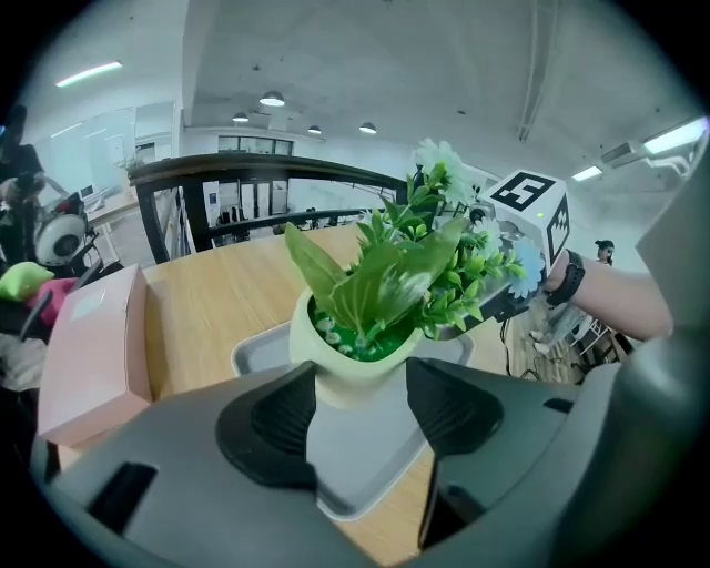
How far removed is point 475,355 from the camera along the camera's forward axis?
31.8 cm

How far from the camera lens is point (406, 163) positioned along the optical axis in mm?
5028

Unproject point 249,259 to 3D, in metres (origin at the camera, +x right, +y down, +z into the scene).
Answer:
(-0.298, -0.059, 0.411)

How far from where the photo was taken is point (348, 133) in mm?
4904

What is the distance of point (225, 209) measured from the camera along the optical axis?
16.351 feet

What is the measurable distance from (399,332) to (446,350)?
0.961ft

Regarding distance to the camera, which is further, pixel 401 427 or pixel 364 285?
pixel 401 427

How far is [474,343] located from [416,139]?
20.751 ft

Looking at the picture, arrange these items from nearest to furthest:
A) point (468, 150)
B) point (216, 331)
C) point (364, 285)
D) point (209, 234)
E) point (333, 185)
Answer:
point (364, 285)
point (216, 331)
point (209, 234)
point (468, 150)
point (333, 185)

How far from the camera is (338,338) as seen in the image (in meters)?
0.09

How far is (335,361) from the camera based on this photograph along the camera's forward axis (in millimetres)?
79

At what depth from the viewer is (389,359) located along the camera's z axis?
8.5cm

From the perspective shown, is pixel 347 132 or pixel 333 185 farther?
pixel 333 185

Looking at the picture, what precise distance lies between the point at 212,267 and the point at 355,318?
0.46 metres

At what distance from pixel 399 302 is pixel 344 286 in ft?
0.10

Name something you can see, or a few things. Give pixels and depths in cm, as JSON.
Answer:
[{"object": "pot", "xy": [348, 363], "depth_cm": 7.9}, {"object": "tray", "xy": [261, 348], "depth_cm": 23.4}]

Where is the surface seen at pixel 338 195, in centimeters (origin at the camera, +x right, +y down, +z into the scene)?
(-76.1, -344.4, 636.4)

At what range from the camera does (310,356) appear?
86 mm
